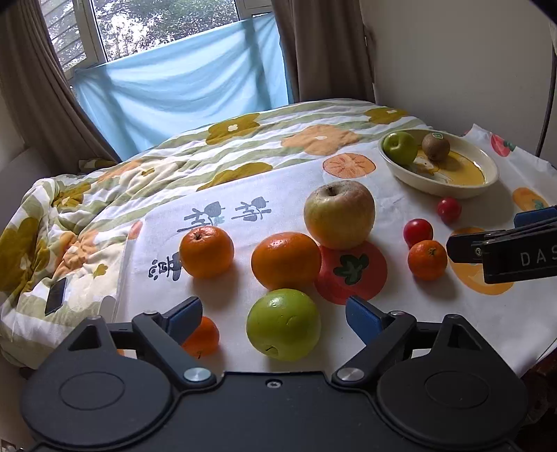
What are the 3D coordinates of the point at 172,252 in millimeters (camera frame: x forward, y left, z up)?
(312, 129, -14)

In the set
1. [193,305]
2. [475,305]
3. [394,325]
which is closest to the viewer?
[394,325]

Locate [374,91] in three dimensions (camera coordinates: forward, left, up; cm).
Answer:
(132.9, -62.1, 93.6)

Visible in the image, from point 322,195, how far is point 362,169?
17.0 centimetres

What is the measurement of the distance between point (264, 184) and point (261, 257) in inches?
7.84

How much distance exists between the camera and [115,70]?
1085 millimetres

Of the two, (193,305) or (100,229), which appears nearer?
(193,305)

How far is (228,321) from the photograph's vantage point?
228mm

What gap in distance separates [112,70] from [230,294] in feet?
5.40

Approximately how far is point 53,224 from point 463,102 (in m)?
1.72

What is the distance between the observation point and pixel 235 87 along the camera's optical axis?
4.547ft

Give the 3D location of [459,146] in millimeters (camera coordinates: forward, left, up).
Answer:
(348, -326, 168)

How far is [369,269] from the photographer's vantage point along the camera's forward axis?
0.24 meters

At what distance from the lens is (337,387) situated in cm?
5.8

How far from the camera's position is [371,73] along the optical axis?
124.7 centimetres

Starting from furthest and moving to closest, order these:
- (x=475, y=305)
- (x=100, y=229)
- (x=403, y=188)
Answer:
(x=100, y=229), (x=403, y=188), (x=475, y=305)

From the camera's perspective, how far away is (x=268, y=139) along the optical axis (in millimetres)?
971

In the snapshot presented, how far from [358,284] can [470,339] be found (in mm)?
159

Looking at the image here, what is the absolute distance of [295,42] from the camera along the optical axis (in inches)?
45.85

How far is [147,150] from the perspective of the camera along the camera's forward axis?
1222 millimetres

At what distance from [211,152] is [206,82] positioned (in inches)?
26.77

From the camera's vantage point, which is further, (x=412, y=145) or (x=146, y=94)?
(x=146, y=94)

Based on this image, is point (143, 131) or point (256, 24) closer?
point (256, 24)
